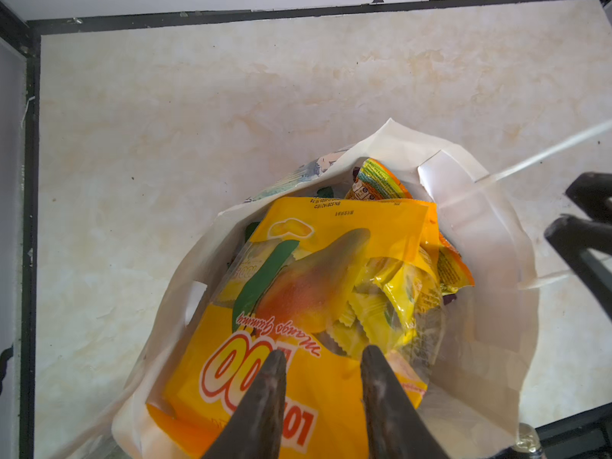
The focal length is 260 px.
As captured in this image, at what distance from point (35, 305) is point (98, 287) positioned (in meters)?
0.085

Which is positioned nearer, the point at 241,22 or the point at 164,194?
the point at 164,194

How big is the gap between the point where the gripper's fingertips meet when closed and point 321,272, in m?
0.065

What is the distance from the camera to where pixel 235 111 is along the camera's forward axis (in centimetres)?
42.8

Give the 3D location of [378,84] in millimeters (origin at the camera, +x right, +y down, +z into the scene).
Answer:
(134, -246, 449)

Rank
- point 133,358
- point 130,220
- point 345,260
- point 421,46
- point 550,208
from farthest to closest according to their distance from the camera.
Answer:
point 421,46 → point 550,208 → point 130,220 → point 133,358 → point 345,260

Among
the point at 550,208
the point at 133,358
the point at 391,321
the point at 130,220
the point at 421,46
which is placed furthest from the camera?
the point at 421,46

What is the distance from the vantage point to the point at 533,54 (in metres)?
0.477

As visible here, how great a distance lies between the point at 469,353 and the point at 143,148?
1.573ft

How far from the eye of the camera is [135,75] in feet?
1.411

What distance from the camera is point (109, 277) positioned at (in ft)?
1.246

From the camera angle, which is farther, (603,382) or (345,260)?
(603,382)

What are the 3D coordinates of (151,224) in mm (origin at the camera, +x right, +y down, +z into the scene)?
(-226, -8, 393)

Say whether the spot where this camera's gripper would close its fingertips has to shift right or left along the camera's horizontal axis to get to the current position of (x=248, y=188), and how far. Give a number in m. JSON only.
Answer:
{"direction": "left", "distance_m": 0.094}

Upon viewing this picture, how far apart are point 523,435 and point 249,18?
76.7 cm

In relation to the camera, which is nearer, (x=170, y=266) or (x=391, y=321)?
(x=391, y=321)

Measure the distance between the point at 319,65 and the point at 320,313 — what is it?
0.444 m

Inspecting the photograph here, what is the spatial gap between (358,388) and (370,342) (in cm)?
1.9

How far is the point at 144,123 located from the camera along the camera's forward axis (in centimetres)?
41.8

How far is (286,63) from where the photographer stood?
44.7 centimetres

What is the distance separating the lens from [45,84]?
1.379 ft

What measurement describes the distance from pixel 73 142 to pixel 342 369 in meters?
0.501

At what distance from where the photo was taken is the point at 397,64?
1.502ft

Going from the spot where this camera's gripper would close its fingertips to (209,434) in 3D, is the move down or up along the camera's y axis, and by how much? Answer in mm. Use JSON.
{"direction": "down", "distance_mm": 54}

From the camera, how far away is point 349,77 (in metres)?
0.449

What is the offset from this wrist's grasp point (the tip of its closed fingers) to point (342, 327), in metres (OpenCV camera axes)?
(0.014, 0.000, 0.037)

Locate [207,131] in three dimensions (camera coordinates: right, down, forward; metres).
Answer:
(-0.158, -0.149, 0.420)
